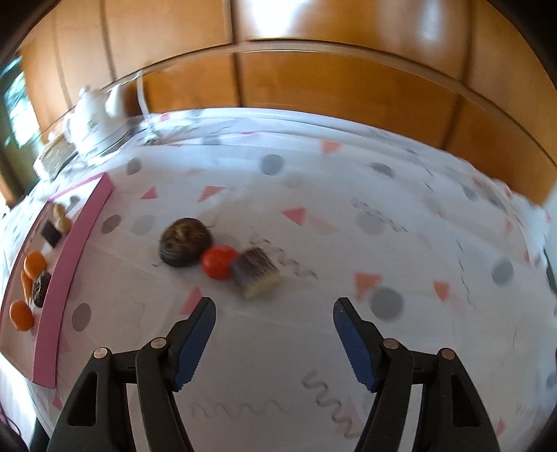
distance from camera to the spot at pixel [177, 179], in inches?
I'd estimate 10 in.
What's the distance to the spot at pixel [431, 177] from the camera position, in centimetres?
21 cm from the camera.
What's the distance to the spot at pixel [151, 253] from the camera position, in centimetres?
About 19 cm.
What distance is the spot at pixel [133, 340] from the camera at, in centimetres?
Close to 13 cm.
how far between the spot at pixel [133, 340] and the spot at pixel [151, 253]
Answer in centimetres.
approx 9 cm
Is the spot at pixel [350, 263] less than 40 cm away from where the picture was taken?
Yes.
